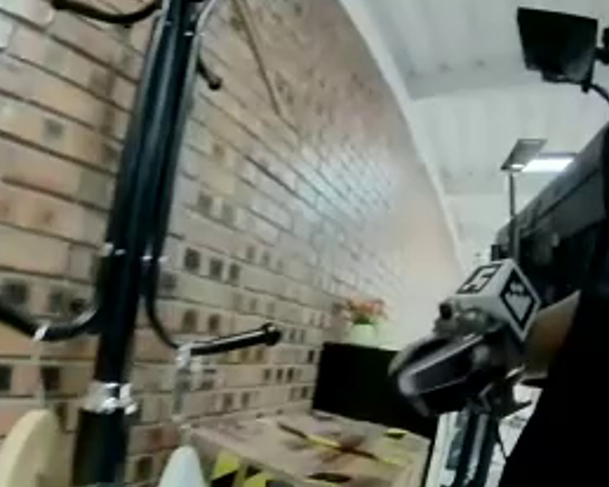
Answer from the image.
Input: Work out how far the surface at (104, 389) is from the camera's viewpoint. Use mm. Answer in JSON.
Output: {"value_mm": 239}
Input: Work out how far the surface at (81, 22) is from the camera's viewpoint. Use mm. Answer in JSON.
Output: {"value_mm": 480}
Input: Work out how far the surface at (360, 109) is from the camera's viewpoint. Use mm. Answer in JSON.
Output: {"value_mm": 1615}
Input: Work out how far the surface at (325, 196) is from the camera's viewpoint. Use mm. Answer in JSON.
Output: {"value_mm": 1245}
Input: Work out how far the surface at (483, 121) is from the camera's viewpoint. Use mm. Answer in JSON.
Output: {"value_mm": 3057}
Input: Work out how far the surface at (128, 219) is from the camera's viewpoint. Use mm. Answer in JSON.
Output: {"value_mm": 270}
